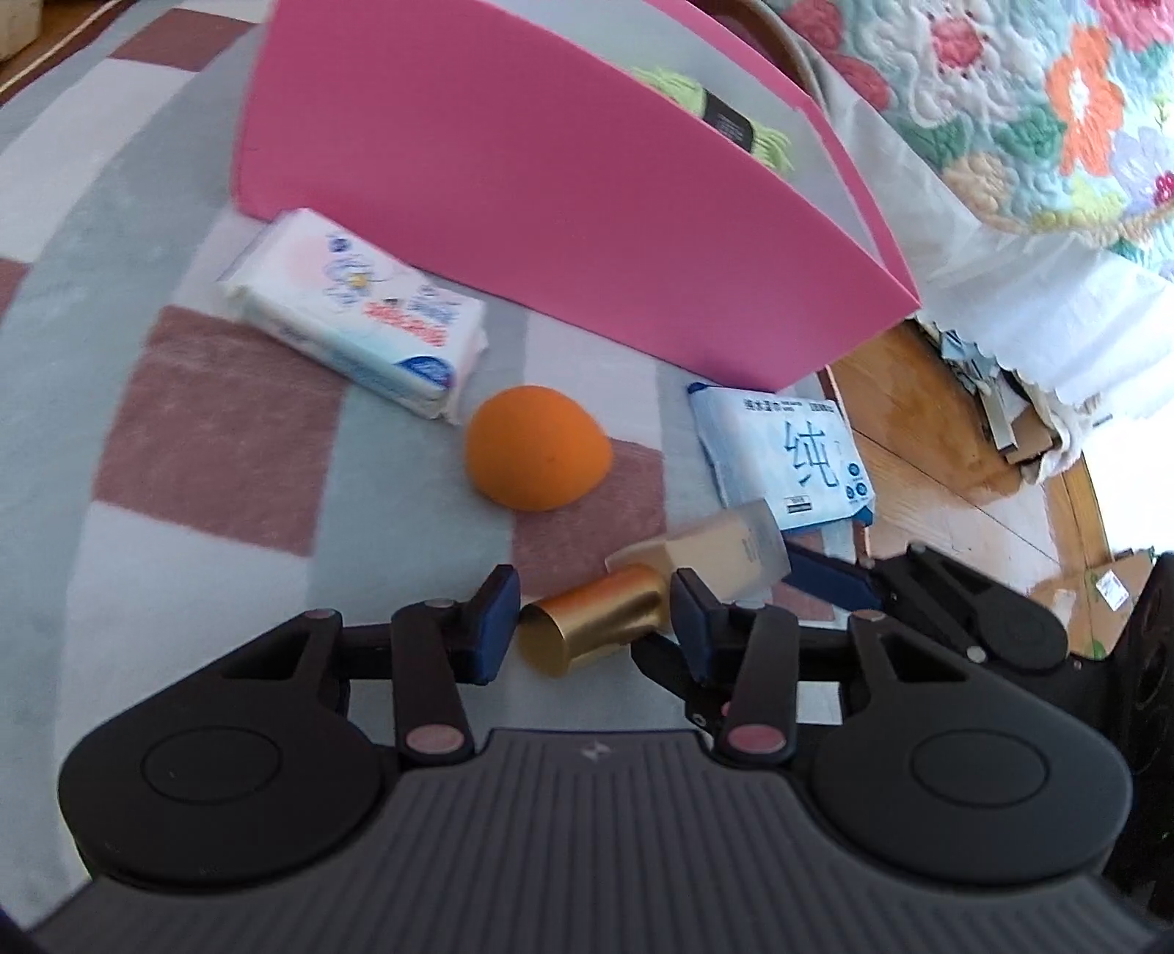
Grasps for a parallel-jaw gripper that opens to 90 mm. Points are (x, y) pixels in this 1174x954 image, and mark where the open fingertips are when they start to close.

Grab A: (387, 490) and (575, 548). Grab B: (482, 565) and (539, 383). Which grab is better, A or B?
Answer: B

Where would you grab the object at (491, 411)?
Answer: [[431, 449], [603, 508]]

